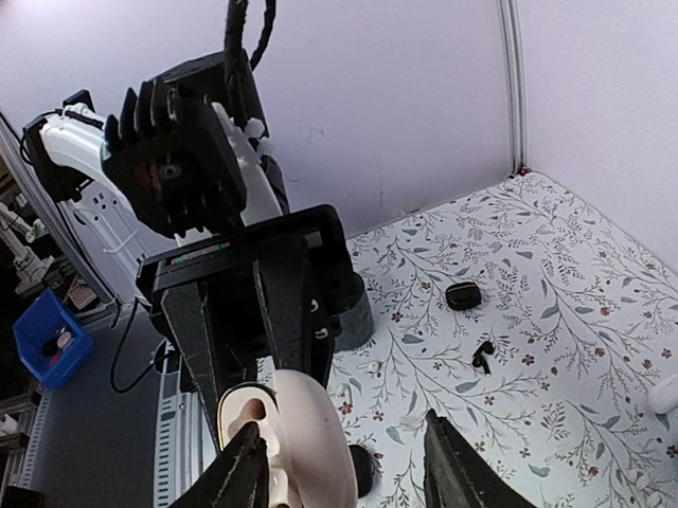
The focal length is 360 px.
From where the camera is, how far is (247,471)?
0.250 ft

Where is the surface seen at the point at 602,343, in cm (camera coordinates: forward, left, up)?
(39.3, -35.7, -12.5)

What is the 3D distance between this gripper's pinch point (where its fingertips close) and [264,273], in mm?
70

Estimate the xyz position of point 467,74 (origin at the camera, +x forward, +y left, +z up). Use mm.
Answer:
(652, -262, 364)

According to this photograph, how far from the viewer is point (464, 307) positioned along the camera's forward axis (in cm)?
50.9

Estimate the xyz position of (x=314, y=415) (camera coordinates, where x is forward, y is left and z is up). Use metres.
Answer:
(0.090, 0.007, -0.044)

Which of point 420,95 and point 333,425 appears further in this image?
point 420,95

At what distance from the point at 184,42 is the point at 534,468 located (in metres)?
0.78

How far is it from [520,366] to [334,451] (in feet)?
1.37

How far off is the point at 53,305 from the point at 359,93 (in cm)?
86.5

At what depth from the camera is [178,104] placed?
8.4 cm

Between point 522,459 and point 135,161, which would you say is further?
point 522,459

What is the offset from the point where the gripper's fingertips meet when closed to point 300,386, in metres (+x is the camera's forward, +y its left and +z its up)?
(0.003, 0.013, 0.014)

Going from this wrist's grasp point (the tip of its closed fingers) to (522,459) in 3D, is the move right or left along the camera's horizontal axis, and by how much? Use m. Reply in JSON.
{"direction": "right", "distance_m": 0.203}

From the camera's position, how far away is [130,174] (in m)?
0.09

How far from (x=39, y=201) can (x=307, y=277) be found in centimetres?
74.4

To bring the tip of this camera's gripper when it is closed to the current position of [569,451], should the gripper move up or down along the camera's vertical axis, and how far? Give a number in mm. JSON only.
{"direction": "down", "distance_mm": 174}

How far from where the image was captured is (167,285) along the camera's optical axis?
0.14 metres

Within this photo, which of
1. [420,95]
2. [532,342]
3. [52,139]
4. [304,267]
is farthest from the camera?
[420,95]

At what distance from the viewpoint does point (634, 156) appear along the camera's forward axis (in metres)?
0.45

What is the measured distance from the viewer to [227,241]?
0.16 meters

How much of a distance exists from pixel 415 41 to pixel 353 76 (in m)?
0.14

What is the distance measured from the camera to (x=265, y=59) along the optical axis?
21.83 inches

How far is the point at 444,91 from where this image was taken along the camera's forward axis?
665 millimetres

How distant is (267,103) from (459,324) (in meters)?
0.49

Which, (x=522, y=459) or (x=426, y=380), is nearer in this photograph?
(x=522, y=459)

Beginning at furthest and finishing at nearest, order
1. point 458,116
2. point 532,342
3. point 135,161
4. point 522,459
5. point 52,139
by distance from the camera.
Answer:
point 458,116, point 532,342, point 522,459, point 52,139, point 135,161
